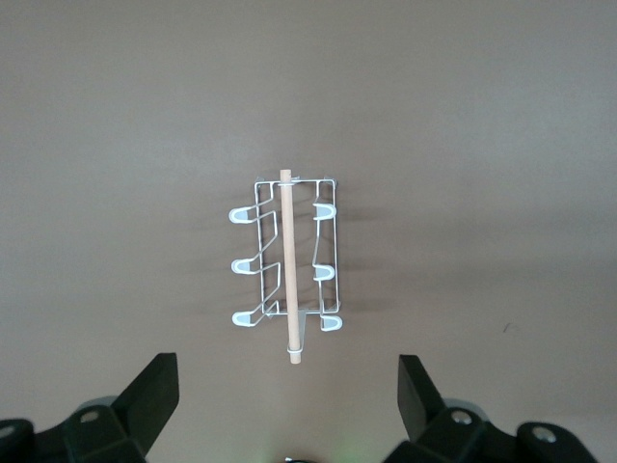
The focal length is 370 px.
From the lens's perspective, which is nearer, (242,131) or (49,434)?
(49,434)

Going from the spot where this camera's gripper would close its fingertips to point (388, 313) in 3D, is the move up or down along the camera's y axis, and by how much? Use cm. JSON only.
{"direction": "down", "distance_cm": 7.4}

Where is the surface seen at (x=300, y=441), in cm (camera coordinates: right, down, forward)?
(-2.1, 38.6, 69.7)

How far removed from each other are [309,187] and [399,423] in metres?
0.463

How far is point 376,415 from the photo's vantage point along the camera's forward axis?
2.248ft

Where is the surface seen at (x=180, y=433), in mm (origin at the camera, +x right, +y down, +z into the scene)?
(-248, 375, 702)

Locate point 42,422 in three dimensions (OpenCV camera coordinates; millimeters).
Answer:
(-511, 355, 706)

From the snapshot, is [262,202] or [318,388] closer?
[262,202]

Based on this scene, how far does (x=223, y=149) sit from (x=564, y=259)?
60.8 cm

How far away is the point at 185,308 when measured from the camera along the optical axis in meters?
0.665

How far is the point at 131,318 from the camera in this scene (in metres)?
0.671

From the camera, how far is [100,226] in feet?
2.123

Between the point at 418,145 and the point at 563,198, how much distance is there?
0.259 m

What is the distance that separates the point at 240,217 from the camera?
478 millimetres

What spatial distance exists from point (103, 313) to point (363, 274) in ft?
1.552

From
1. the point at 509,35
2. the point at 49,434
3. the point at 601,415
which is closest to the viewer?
the point at 49,434

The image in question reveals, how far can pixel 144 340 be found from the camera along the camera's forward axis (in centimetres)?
67.7

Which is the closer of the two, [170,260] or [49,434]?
[49,434]

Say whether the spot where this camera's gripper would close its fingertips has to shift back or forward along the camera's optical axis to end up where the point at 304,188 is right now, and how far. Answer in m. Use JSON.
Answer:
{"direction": "forward", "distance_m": 0.461}

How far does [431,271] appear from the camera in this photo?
2.108 feet

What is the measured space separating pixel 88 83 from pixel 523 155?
2.390ft

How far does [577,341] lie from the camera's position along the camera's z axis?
2.144 ft

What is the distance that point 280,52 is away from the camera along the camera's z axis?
59.7 cm

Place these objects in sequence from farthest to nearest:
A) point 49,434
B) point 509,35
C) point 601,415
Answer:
point 601,415, point 509,35, point 49,434

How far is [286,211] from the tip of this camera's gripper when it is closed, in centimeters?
30.6

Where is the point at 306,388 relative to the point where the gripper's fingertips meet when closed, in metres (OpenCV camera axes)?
(0.000, 0.217, 0.517)

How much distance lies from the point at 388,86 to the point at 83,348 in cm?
71.0
